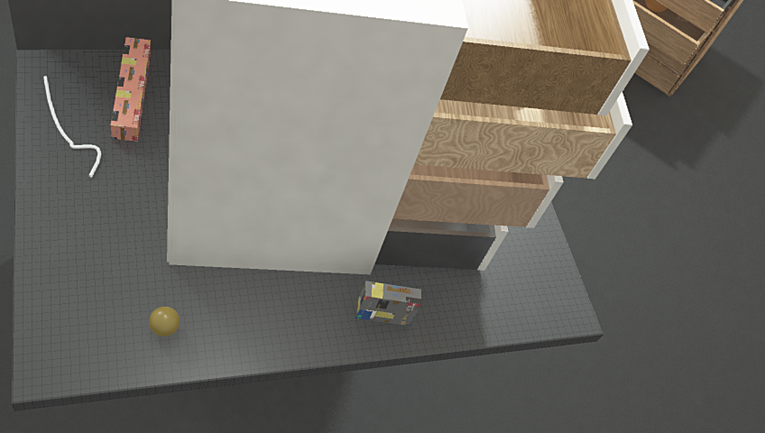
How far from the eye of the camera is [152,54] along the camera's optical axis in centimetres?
154.0

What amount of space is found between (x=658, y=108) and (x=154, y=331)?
2.167 meters

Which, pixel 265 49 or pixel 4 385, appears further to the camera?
pixel 4 385

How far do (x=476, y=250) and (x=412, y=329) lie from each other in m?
0.164

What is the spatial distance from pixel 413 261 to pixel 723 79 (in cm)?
212.9

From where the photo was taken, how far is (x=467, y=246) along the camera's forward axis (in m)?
1.351

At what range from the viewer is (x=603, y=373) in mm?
2245

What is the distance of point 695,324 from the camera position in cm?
240.3

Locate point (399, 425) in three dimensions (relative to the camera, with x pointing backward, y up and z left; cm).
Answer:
(-203.9, -50.2, -4.0)

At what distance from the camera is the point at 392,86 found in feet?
3.315

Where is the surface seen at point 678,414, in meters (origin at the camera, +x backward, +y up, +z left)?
(-2.224, -0.519, -0.777)

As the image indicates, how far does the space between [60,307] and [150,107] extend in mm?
406

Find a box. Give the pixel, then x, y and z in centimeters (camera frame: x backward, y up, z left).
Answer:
(388, 303), at (-127.9, -13.1, -0.9)

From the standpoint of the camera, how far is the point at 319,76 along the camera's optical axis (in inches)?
38.89

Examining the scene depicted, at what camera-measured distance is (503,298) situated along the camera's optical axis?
1.403 meters

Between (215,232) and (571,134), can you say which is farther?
(215,232)

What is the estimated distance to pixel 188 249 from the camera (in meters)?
1.274

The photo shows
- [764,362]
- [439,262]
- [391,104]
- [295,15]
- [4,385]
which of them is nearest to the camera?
[295,15]
